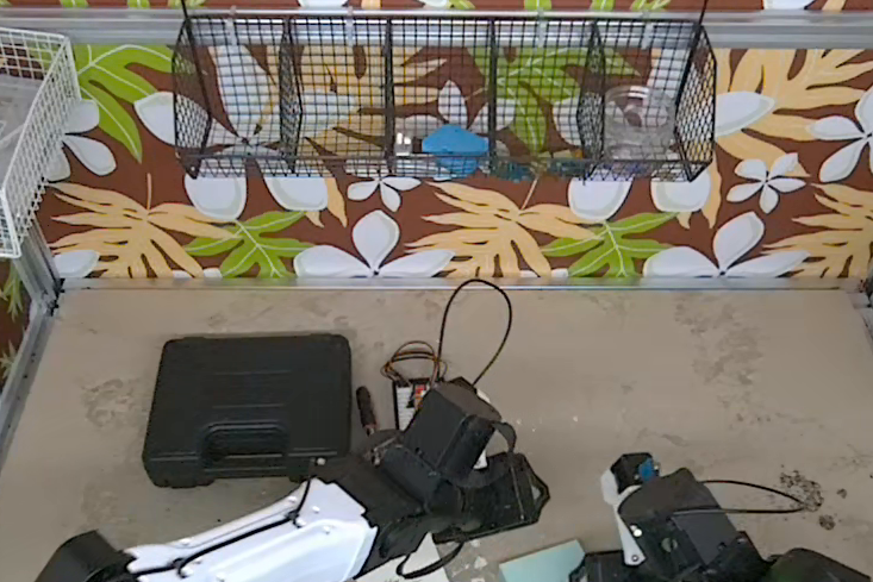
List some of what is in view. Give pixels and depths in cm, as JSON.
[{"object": "blue object in basket", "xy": [459, 149], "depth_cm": 96.5}, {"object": "black plastic tool case", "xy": [224, 405], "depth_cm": 103.5}, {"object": "black wire basket", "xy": [309, 82], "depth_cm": 100.7}]
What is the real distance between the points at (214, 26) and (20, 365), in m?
0.559
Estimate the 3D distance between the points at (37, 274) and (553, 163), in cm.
73.7
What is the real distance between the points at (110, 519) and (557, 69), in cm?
72.1
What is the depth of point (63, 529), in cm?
99.0
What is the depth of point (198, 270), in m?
1.260
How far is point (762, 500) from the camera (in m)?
1.020
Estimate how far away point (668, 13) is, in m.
0.947
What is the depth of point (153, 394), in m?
1.043
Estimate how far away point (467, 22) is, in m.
0.933
